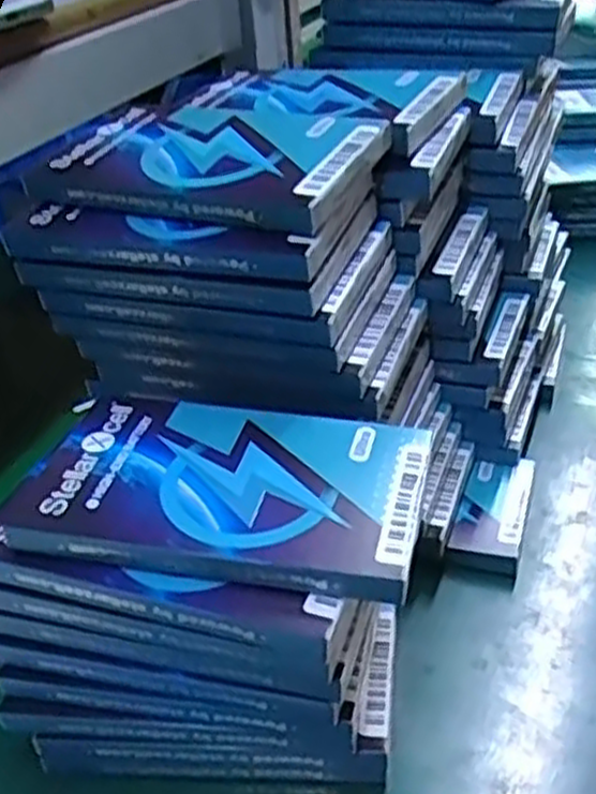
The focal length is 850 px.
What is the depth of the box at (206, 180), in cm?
35.8
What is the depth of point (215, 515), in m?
0.295
